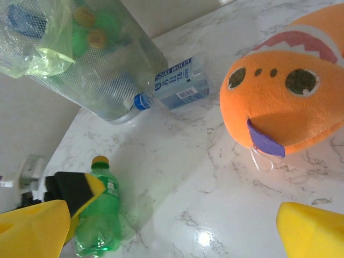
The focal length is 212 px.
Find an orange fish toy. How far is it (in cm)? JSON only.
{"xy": [290, 102], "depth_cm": 16.0}
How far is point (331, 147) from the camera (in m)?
0.201
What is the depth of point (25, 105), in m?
0.657
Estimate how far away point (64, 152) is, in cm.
60.2
